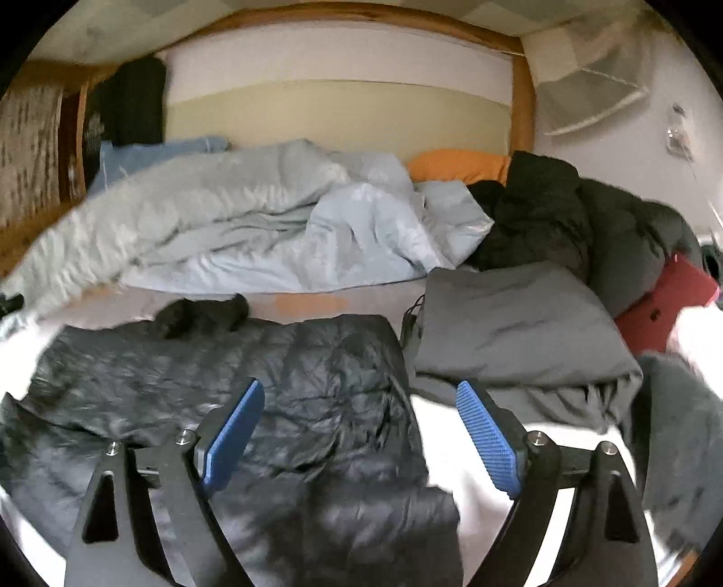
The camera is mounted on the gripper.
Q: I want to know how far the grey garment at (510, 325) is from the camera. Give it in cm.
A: About 26.5 centimetres.
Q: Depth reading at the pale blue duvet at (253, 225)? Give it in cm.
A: About 62.0 centimetres.
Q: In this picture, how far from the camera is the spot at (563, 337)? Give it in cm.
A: About 22.8 centimetres.
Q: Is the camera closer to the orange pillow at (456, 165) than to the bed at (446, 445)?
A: No.
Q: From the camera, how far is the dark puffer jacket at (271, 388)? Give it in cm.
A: About 24.2 centimetres.
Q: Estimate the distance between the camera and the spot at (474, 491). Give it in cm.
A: About 19.0 centimetres.
